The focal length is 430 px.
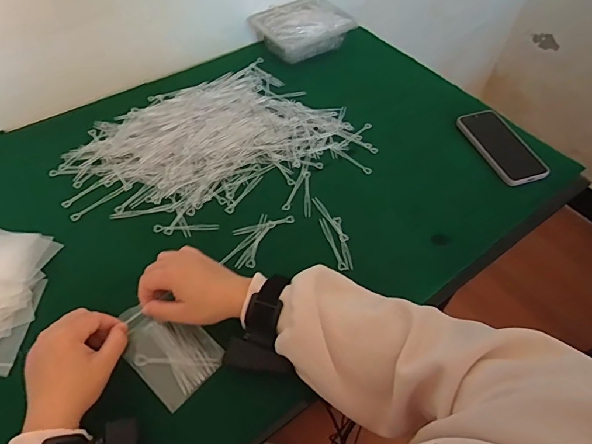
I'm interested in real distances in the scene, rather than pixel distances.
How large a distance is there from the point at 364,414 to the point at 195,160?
41.8cm

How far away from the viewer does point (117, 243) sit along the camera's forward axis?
0.561 m

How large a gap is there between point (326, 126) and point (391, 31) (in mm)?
643

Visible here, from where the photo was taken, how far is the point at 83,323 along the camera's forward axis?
0.430 m

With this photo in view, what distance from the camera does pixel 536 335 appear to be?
15.52 inches

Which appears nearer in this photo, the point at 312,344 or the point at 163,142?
the point at 312,344

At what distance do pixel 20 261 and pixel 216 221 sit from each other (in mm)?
242

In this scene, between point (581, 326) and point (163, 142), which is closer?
point (163, 142)

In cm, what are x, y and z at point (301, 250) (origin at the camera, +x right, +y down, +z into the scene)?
(0.7, 3.8, 57.1)

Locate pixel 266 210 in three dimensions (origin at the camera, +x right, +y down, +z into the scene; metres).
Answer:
(-0.041, -0.017, 0.607)

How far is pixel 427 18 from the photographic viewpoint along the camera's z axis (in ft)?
3.677

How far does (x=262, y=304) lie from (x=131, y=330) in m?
0.150

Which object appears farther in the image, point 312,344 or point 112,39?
point 112,39

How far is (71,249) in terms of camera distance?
55.5 cm

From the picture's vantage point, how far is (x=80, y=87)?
2.385 feet

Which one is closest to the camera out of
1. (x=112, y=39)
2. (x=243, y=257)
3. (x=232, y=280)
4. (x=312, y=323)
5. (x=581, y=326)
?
(x=312, y=323)

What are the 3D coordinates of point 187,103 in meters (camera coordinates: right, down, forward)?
(-0.179, -0.195, 0.707)

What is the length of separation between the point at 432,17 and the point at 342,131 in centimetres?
62.1

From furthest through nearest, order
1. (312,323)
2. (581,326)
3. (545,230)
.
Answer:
(545,230) > (581,326) > (312,323)

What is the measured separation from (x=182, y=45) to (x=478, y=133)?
54.3 cm

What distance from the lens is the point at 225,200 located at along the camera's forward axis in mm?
615

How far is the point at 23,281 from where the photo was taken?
1.670ft

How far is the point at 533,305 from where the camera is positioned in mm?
1374
